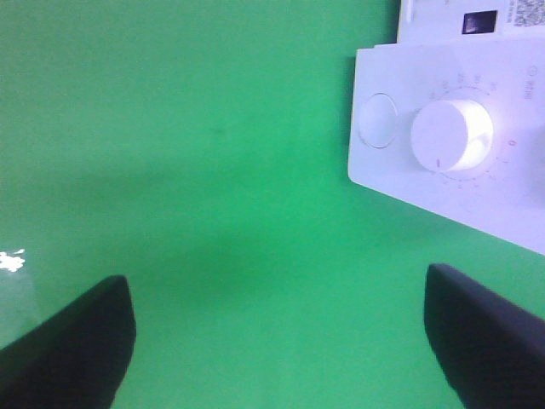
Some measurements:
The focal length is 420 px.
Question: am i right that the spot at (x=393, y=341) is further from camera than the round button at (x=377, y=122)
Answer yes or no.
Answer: yes

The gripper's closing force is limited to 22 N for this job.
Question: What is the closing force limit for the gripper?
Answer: 22 N

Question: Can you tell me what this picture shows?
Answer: It shows a plain green surface with a pale panel bearing a white knob and a flat round button at the upper right, and two dark, blurry gripper fingertips at the bottom.

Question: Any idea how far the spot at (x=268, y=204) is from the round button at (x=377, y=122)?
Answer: 9.4 cm

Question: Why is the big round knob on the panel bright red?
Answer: The big round knob isn't red; it's white.

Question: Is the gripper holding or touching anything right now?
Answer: No, the space between the two dark fingertips is empty and they don't appear to be touching anything.

